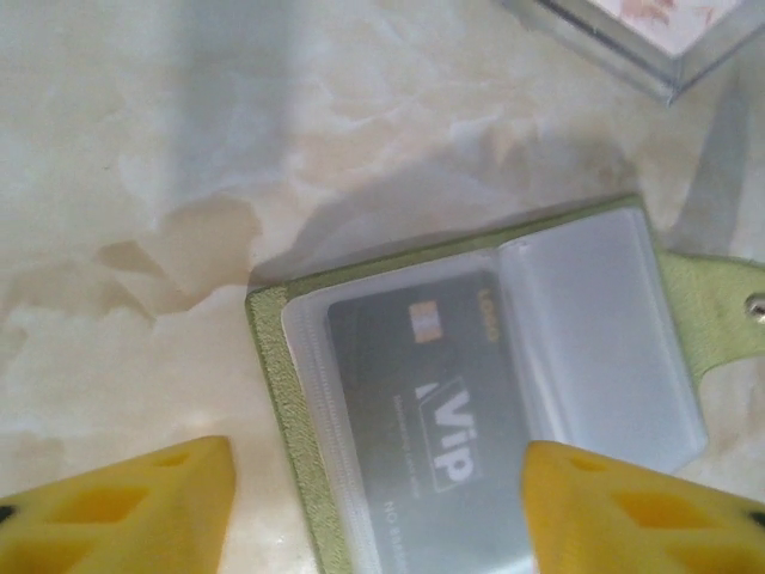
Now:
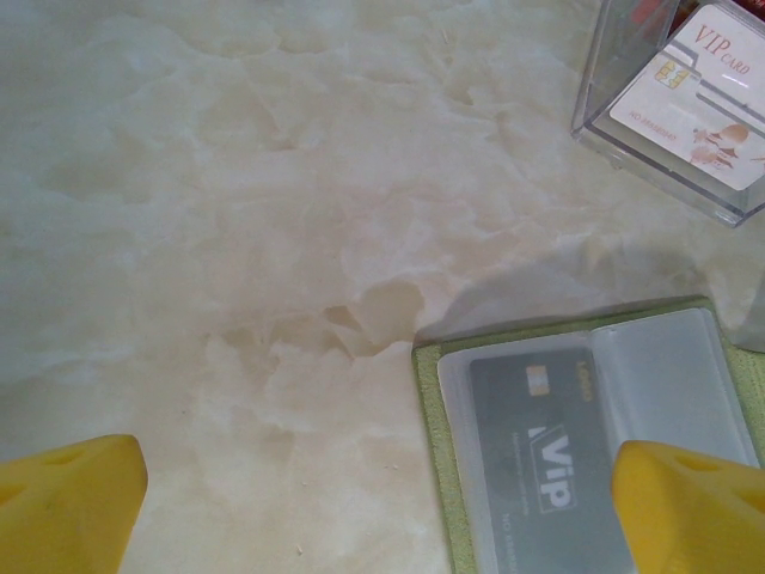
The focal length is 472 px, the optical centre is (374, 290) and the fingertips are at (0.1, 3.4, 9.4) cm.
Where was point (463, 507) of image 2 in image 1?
[332, 501]
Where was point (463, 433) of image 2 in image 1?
[324, 405]
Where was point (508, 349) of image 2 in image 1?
[384, 283]
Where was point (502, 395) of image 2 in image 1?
[377, 346]
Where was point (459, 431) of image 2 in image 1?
[318, 403]
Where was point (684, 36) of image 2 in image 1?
out of view
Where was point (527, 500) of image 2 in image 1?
[418, 479]
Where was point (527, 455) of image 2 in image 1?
[415, 421]
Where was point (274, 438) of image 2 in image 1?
[28, 451]
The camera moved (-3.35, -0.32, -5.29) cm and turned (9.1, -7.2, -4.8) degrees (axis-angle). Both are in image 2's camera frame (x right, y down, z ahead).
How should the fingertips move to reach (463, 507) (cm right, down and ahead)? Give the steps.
Match in image 1: (332, 501)
Lens distortion: small
With the camera's turn undone = (332, 501) rotated by (-9.1, 7.2, 4.8) degrees = (368, 595)
Parallax in x = 368 − 463 = -95 px
Pixels from centre = 368 − 374 = -6 px
Depth = (focal length × move right − pixels from centre × move ahead) ÷ parallax = (472 × (-3.35) − (-6) × (-5.29)) ÷ (-95) = (-1581.2 − 31.74) ÷ (-95) = -1612.94 ÷ (-95) = 17.0 cm
Right of the camera = (x − centre x) × depth ÷ focal length = (463 − 374) × 17.0 ÷ 472 = 3.2 cm
Down from the camera = (y − centre y) × depth ÷ focal length = (507 − 290) × 17.0 ÷ 472 = 7.8 cm
From the fingertips = (right, down, depth) − fingertips = (3.2, 7.8, 17.0) − (0.1, 3.4, 9.4) = (3.1, 4.4, 7.6) cm
Is that point where the fingertips would close? no
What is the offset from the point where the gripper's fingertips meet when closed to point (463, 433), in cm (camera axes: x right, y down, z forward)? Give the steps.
Match in image 1: (324, 405)
Lens distortion: small
With the camera's turn undone = (324, 405) rotated by (-9.1, 7.2, 4.8) degrees = (369, 485)
Parallax in x = 369 − 463 = -94 px
Pixels from centre = 369 − 374 = -5 px
Depth = (focal length × move right − pixels from centre × move ahead) ÷ parallax = (472 × (-3.35) − (-5) × (-5.29)) ÷ (-94) = (-1581.2 − 26.45) ÷ (-94) = -1607.65 ÷ (-94) = 17.1 cm
Right of the camera = (x − centre x) × depth ÷ focal length = (463 − 374) × 17.1 ÷ 472 = 3.2 cm
Down from the camera = (y − centre y) × depth ÷ focal length = (433 − 290) × 17.1 ÷ 472 = 5.2 cm
From the fingertips = (right, down, depth) − fingertips = (3.2, 5.2, 17.1) − (0.1, 3.4, 9.4) = (3.1, 1.8, 7.7) cm
Is that point where the fingertips would close? no
